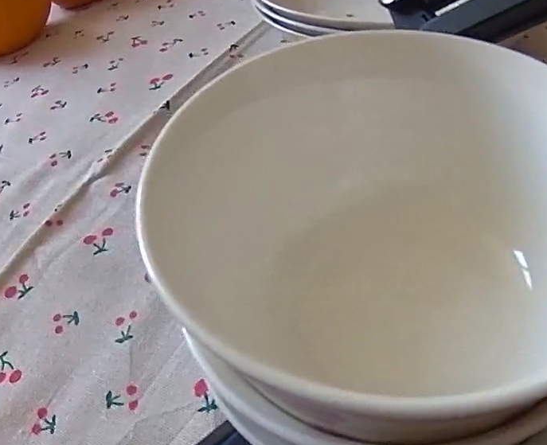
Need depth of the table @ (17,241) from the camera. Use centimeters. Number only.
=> 26.6
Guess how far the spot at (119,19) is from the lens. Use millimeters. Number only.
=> 432
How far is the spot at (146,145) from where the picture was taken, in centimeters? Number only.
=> 30.0
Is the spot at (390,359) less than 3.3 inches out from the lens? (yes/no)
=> no
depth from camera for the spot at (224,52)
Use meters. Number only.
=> 0.354
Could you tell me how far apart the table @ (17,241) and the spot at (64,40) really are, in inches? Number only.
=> 8.6
